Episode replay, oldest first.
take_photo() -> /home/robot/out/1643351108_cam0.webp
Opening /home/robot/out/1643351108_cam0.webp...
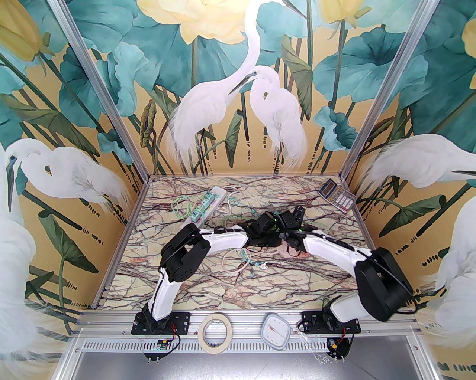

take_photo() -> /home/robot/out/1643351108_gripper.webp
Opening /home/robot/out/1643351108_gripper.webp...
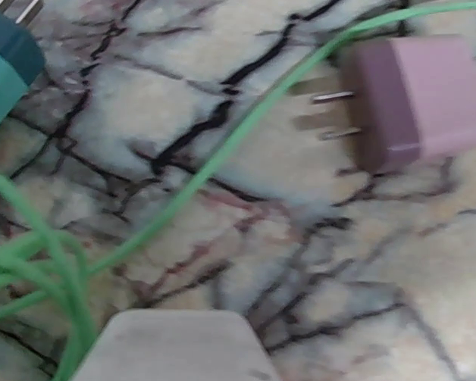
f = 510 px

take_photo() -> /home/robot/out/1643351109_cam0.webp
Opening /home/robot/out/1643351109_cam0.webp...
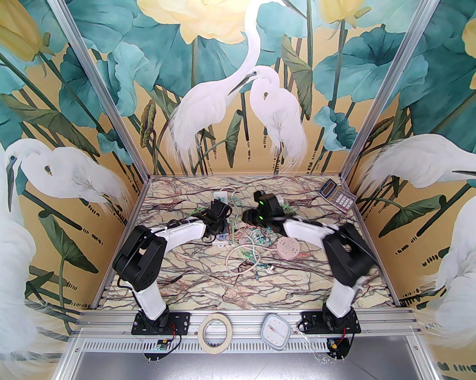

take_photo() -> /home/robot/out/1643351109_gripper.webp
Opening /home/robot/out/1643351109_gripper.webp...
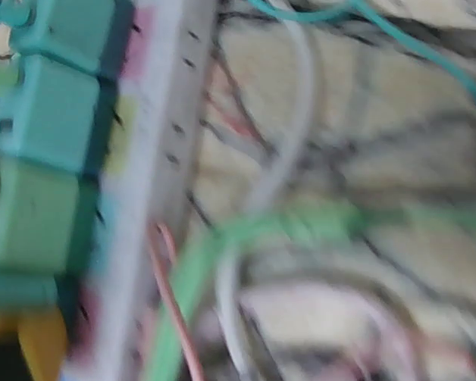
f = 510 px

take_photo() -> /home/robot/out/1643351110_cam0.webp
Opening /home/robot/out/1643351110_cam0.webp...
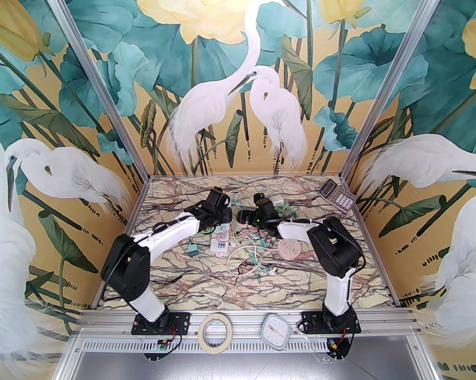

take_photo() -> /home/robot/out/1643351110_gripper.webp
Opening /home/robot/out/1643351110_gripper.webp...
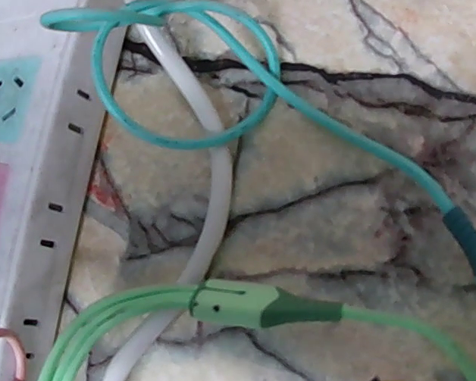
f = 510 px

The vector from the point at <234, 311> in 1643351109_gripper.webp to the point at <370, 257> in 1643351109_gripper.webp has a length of 2in.
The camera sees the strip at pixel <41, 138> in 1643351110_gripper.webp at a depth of 6in.
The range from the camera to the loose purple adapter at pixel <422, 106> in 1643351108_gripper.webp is 6in.
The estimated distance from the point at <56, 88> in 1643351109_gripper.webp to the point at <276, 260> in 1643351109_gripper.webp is 4in.
